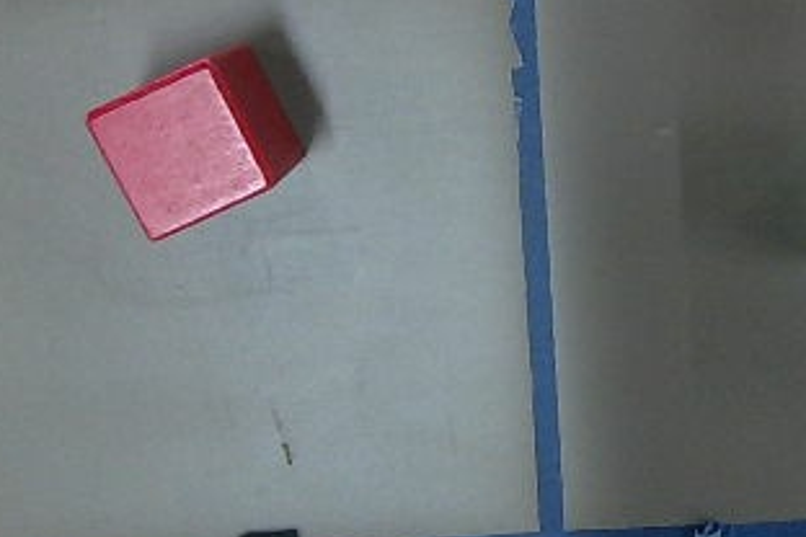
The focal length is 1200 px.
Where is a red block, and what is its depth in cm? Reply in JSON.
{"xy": [202, 140], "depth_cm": 40.3}
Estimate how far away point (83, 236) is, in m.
0.459
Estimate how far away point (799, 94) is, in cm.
45.1
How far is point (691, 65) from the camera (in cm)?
44.9
